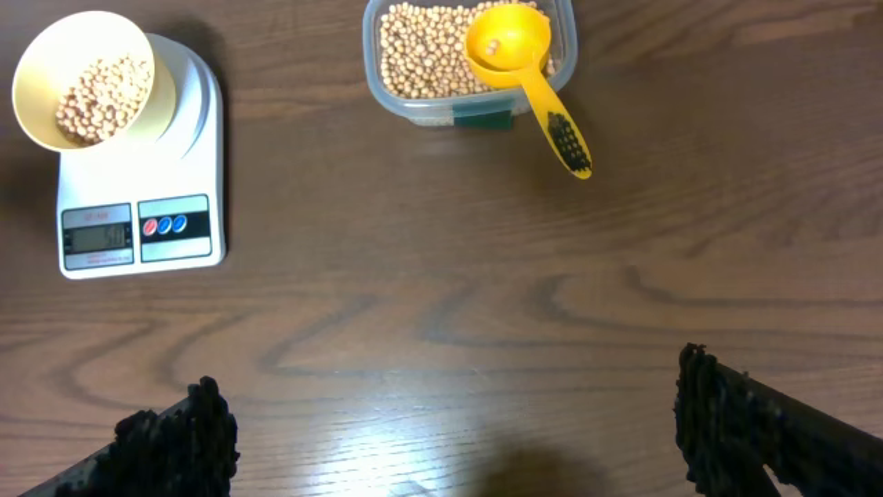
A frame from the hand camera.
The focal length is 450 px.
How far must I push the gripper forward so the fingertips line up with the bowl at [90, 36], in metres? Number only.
0.330
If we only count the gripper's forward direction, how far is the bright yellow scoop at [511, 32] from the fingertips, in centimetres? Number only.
31.0
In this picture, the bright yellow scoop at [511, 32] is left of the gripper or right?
right
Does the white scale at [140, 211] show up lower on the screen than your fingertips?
No
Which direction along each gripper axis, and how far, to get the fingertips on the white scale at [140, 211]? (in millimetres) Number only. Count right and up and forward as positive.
[-266, -65, 297]
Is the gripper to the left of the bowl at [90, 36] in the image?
No
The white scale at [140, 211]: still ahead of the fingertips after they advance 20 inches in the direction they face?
No
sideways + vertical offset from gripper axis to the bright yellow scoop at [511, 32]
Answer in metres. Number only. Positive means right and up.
[0.055, 0.078]
